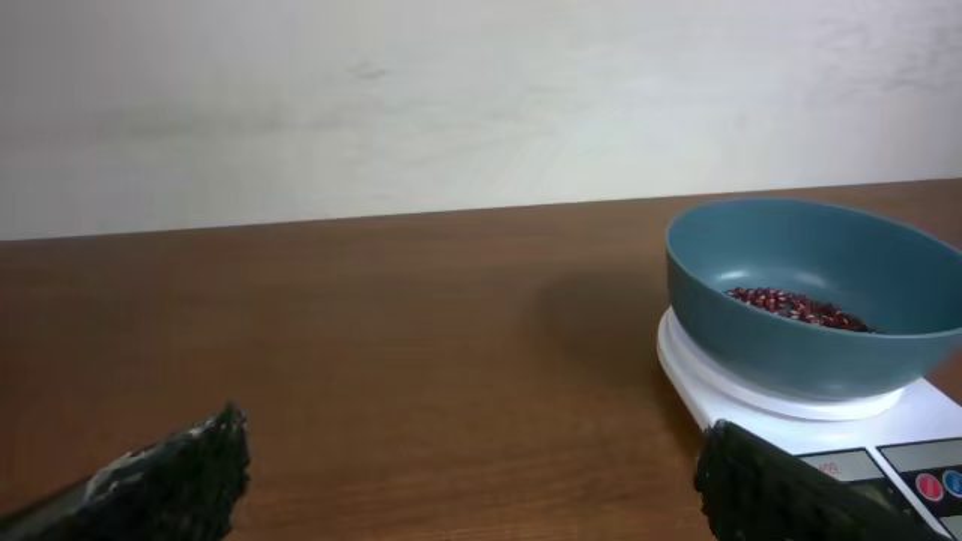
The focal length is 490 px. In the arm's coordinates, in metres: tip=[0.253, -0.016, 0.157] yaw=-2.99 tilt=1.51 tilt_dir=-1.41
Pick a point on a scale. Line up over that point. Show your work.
Scale: pixel (880, 441)
Spot straight below the gripper: below the image
Error right in the image ≈ 0.217 m
Error up in the image ≈ 0.123 m
Image right, in the arm's axes = (cos(yaw), sin(yaw)) = (cos(-2.99), sin(-2.99)) = (-0.989, -0.151)
Image up, in the arm's axes = (-sin(yaw), cos(yaw)) = (0.151, -0.989)
Move = error right × image right + error up × image up = 0.217 × (-0.989, -0.151) + 0.123 × (0.151, -0.989) = (-0.196, -0.154) m
Target = tip + move = (0.253, -0.016) + (-0.196, -0.154) = (0.057, -0.170) m
Distance to move = √((-0.196)² + (-0.154)²) = 0.249 m
Lined up already (within 0.02 m)? 0.249 ≥ 0.02, so no
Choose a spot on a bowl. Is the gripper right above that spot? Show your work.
Bowl: pixel (827, 253)
Spot straight below the gripper: below the image
Error right in the image ≈ 0.246 m
Error up in the image ≈ 0.247 m
Image right, in the arm's axes = (cos(yaw), sin(yaw)) = (cos(-2.99), sin(-2.99)) = (-0.989, -0.151)
Image up, in the arm's axes = (-sin(yaw), cos(yaw)) = (0.151, -0.989)
Move = error right × image right + error up × image up = 0.246 × (-0.989, -0.151) + 0.247 × (0.151, -0.989) = (-0.206, -0.281) m
Target = tip + move = (0.253, -0.016) + (-0.206, -0.281) = (0.047, -0.297) m
Distance to move = √((-0.206)² + (-0.281)²) = 0.348 m
Lined up (within 0.02 m)? 0.348 ≥ 0.02, so no
